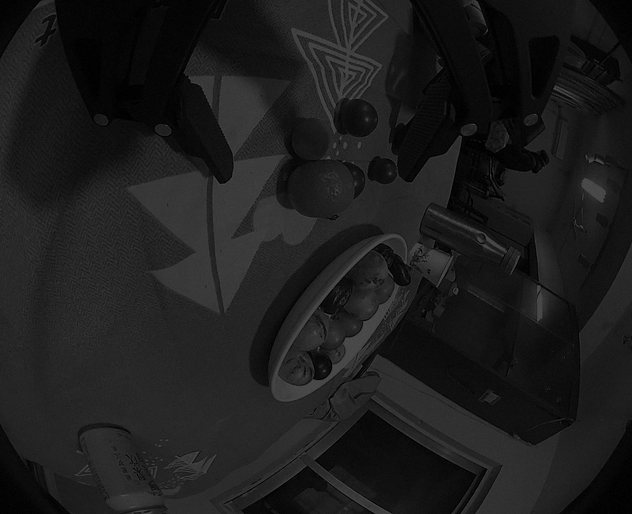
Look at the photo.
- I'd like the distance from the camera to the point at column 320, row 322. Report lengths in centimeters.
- ~20.9 centimetres.
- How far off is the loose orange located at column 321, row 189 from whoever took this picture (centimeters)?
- ~14.5 centimetres.
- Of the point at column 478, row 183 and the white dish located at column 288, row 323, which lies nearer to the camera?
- The white dish located at column 288, row 323.
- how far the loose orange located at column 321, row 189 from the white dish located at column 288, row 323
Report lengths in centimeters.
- ~12.1 centimetres.
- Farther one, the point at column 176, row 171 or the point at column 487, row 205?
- The point at column 487, row 205.
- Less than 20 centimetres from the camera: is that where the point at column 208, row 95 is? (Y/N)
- Y.
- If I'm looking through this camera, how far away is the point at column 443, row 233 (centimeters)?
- ~42.4 centimetres.
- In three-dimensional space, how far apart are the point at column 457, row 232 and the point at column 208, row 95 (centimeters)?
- ~45.1 centimetres.
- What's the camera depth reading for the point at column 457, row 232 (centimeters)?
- ~40.6 centimetres.
